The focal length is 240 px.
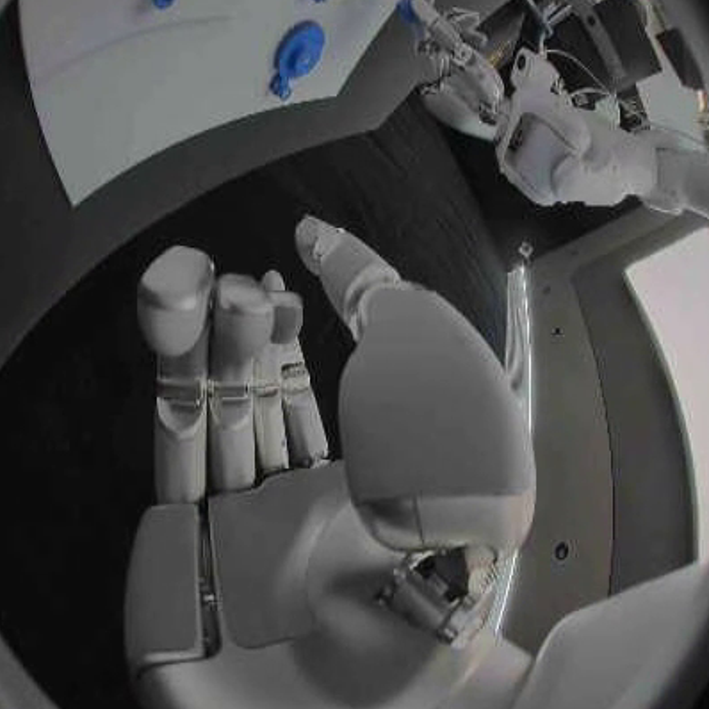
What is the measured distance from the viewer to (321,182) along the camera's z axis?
847 millimetres

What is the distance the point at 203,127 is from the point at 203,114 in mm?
14

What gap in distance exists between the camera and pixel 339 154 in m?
0.960

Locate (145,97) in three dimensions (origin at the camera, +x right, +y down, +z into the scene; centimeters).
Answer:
(-14.5, -14.3, 8.8)

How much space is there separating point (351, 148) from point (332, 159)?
0.699 ft

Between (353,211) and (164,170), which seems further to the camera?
(353,211)

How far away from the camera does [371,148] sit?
1.182 meters

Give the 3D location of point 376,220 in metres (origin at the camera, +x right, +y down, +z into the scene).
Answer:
(0.113, -0.510, 1.082)

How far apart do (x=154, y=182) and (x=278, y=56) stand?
164 millimetres

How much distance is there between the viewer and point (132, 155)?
11.5cm

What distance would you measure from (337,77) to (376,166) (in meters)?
1.063

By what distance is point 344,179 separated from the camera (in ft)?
3.143

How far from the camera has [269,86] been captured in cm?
18.7

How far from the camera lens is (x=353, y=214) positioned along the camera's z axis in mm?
958

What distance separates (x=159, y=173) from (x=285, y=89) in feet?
0.504

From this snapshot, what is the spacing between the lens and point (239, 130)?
8.59 inches

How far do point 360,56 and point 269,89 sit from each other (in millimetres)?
165

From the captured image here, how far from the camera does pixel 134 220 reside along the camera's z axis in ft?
0.570

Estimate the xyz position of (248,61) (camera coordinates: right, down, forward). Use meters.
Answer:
(-0.091, -0.211, 0.138)
